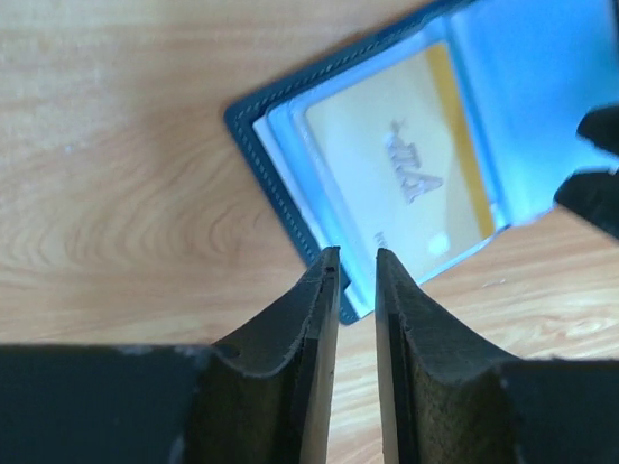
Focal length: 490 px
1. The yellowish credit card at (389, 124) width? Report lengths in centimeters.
Roughly 5.4cm
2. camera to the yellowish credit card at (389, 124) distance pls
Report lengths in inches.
Roughly 6.7in
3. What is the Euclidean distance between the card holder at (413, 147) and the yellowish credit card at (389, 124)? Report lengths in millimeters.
Roughly 13mm
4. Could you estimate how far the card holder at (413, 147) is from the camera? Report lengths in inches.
Roughly 6.9in
